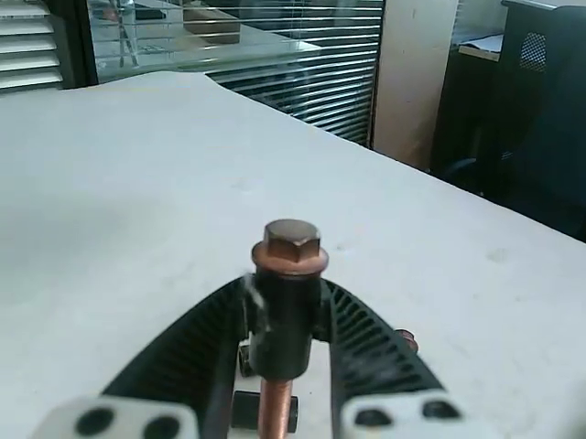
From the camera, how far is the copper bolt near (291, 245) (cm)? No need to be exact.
I'd say 11 centimetres.

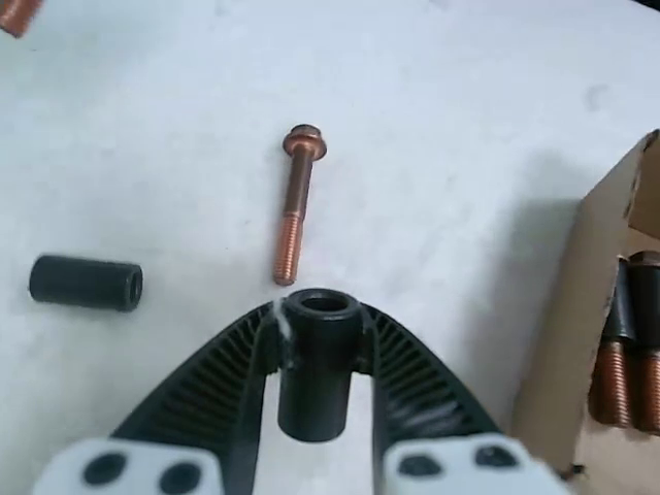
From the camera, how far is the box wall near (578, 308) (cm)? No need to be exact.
I'd say 18 centimetres.

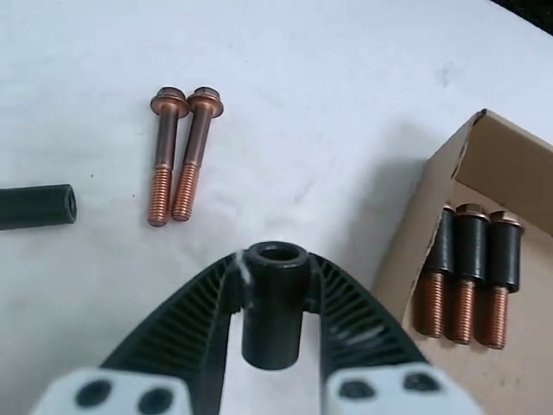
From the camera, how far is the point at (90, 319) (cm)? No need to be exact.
I'd say 17 centimetres.

